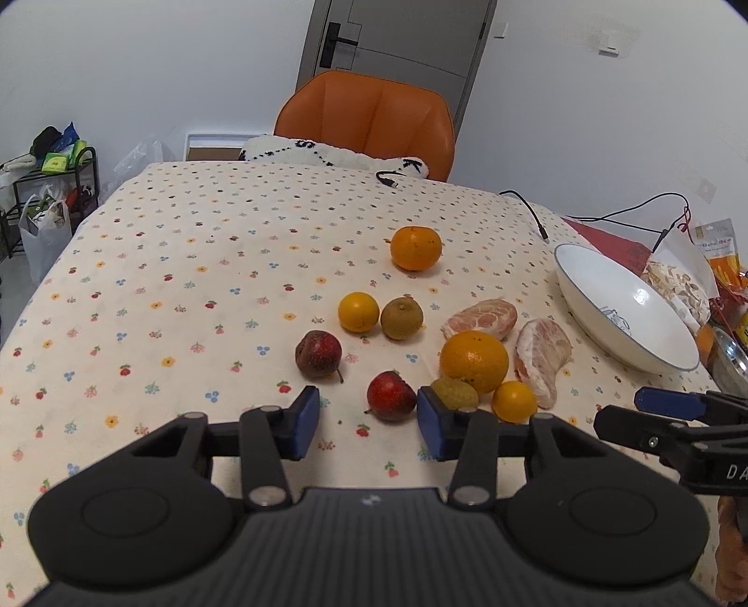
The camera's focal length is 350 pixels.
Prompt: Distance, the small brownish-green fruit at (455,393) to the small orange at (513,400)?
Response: 4.0 centimetres

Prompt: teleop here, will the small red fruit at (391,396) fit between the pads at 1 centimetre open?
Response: Nope

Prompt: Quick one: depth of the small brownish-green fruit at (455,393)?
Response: Estimated at 16.5 centimetres.

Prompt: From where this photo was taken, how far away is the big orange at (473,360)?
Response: I'd say 17.9 centimetres.

